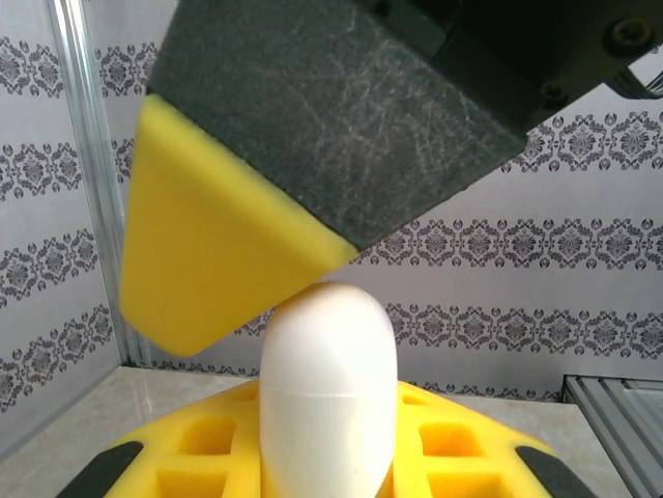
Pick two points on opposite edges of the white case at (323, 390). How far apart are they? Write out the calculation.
Actual size ≈ 2.0 cm
Edge pixels: (260, 390), (396, 390)
Size in pixels = 396 − 260 = 136 px
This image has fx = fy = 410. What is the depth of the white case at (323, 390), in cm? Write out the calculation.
Distance = focal length × actual size ÷ size in pixels = 410 × 2.0 ÷ 136 = 6.0 cm
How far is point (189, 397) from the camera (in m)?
0.599
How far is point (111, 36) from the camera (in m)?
0.608
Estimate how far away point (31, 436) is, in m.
0.552
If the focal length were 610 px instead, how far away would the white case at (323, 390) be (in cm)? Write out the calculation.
Distance = focal length × actual size ÷ size in pixels = 610 × 2.0 ÷ 136 = 9.0 cm
